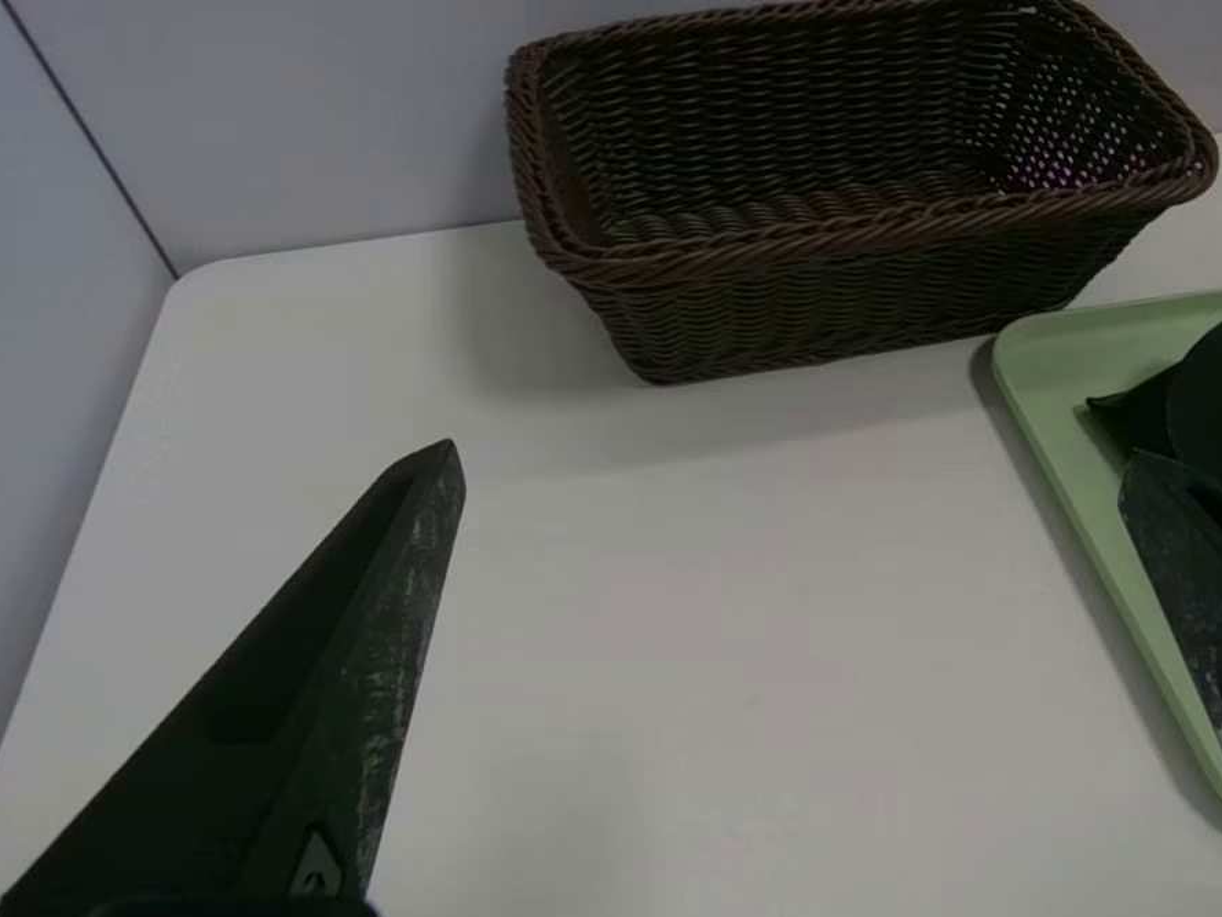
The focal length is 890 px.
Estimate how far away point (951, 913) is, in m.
0.280
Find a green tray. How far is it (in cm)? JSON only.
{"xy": [1079, 353], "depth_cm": 43.6}
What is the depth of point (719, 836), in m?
0.299
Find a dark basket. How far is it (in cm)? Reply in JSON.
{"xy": [834, 176], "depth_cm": 52.3}
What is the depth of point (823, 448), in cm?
40.7
